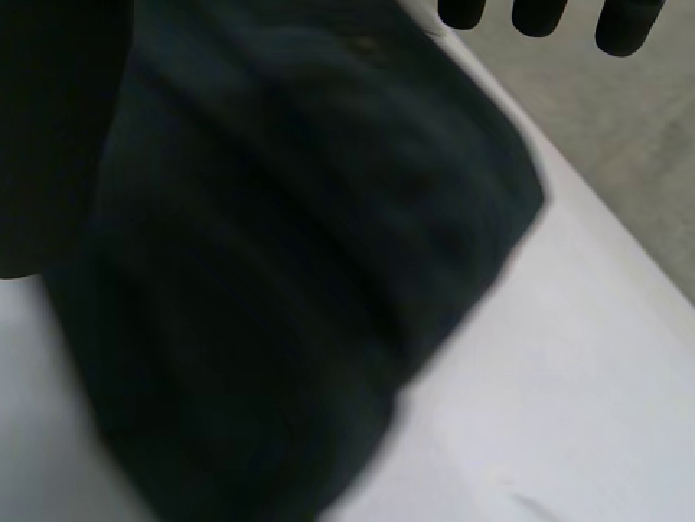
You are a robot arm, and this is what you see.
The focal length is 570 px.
Give me the difference in range between point column 447, row 41 and point column 642, row 342, the first being farther. In inches, please. No need to be exact. Spell it out. -> Thirteen inches
Please estimate how far point column 447, row 41 lies from point column 642, row 342. In inches, please. No need to be exact. Spell it out. -> Nineteen inches
How far off is point column 39, row 478 from whoever took this picture (inches)? No need to be exact. Spell it out. -> Five inches
